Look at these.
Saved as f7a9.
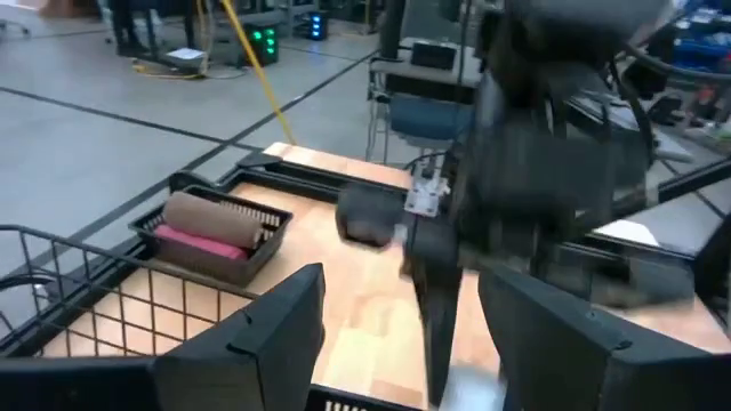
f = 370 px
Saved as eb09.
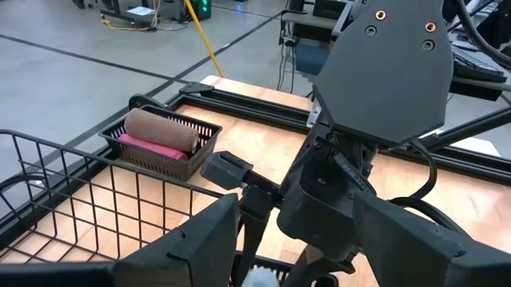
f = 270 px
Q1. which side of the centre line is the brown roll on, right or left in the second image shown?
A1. Left.

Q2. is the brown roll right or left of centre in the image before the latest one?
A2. Left.

